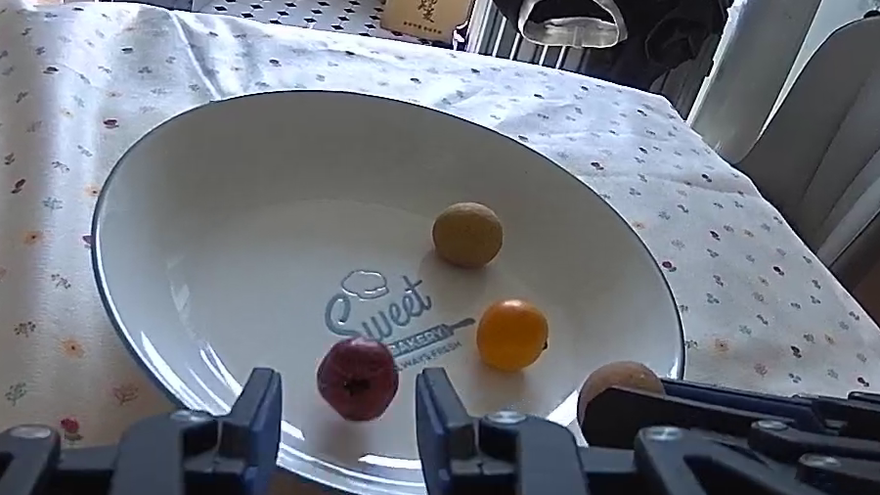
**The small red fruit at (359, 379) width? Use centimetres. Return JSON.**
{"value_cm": 2.3}

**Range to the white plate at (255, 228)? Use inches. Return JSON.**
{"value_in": 11.0}

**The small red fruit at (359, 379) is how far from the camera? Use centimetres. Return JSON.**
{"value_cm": 20.6}

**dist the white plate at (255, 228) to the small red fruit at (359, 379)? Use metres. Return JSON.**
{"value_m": 0.093}

